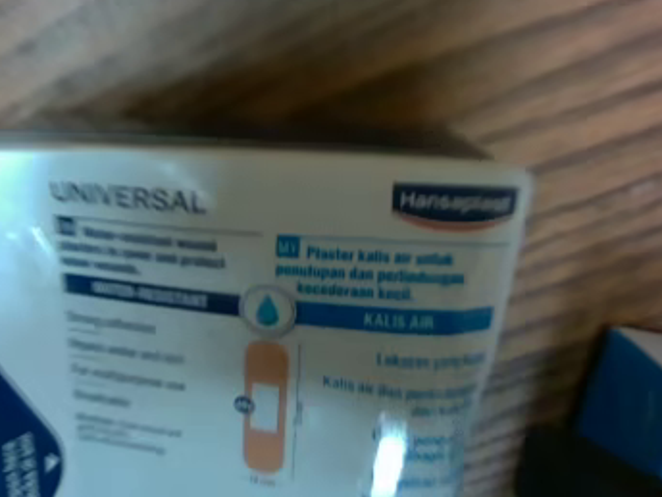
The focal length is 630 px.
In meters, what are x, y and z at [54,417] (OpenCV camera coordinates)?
(-0.044, 0.027, 0.094)

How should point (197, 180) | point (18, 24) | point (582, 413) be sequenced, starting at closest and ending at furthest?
point (197, 180), point (18, 24), point (582, 413)

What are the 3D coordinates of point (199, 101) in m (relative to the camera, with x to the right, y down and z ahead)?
(-0.025, -0.028, 0.115)

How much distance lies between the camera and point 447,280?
0.086m

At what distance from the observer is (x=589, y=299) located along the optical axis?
140mm

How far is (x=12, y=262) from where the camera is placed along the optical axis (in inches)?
3.29

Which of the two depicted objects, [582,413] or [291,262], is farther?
[582,413]

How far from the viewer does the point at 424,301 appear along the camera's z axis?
0.285 ft

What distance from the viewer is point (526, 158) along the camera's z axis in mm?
128

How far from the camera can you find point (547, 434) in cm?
9.5

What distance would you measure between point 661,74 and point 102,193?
0.104 m

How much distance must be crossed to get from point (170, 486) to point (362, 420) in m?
0.034

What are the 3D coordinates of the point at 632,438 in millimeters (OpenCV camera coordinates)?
(54, 35, 128)

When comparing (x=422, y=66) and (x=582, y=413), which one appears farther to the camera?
(x=582, y=413)

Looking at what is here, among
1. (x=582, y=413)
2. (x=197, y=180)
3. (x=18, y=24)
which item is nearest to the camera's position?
(x=197, y=180)

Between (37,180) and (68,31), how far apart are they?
41 millimetres

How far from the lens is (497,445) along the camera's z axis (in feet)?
0.494

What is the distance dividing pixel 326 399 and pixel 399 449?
13mm

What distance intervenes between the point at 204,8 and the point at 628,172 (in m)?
0.087

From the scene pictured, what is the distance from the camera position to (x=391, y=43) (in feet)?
0.382

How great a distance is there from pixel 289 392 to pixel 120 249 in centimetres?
3.2

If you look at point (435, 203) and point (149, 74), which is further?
point (149, 74)

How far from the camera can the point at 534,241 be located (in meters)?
0.134
